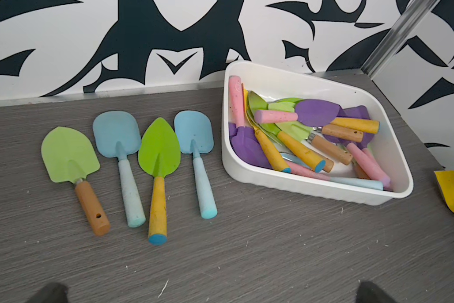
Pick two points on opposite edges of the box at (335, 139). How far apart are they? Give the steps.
Actual size ≈ 34.7 cm
Endpoints: (223, 117), (402, 152)
Size in pixels = sqrt((402 - 223)^2 + (152 - 117)^2) = 182 px
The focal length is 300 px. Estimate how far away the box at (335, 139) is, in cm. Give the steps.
Distance from the camera = focal length * actual size / size in pixels = 300 * 34.7 / 182 = 57.2 cm
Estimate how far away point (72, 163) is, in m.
0.464
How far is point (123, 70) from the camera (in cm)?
57.7
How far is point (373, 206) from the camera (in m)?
0.571
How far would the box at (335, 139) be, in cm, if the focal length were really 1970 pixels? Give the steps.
Distance from the camera = focal length * actual size / size in pixels = 1970 * 34.7 / 182 = 375.6 cm
